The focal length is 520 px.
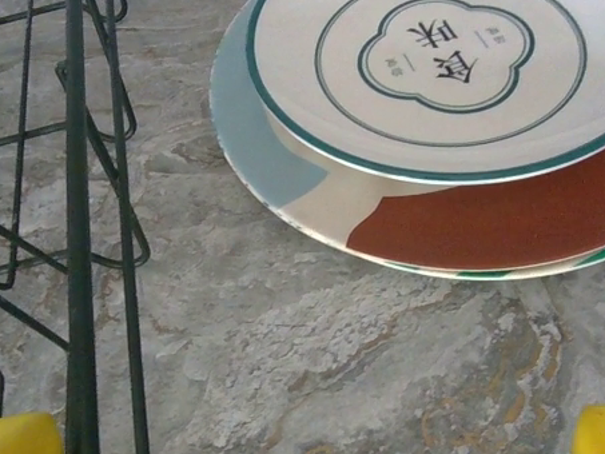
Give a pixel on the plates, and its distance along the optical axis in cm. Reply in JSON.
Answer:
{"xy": [458, 51], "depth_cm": 26.4}

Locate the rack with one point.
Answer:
(80, 251)

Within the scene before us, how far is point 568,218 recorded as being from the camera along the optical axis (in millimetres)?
209

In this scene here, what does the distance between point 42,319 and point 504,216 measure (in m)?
0.21

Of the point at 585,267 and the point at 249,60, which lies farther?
the point at 249,60

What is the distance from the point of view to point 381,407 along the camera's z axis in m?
0.20

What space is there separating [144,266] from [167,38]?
167 mm

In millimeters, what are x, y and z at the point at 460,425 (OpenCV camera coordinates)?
(60, 76, 195)

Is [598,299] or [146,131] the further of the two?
[146,131]

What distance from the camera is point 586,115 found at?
220 millimetres

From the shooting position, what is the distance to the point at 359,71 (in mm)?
266

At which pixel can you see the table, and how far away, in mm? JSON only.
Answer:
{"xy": [337, 385], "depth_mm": 209}

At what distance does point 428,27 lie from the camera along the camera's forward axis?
0.907ft

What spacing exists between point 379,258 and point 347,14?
0.15m

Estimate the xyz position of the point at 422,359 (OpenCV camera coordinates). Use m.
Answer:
(0.049, 0.054, 0.210)

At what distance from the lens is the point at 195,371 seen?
0.22m

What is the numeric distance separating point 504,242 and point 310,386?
9.7 centimetres

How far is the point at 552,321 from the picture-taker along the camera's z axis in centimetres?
21.1

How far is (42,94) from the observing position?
1.064ft
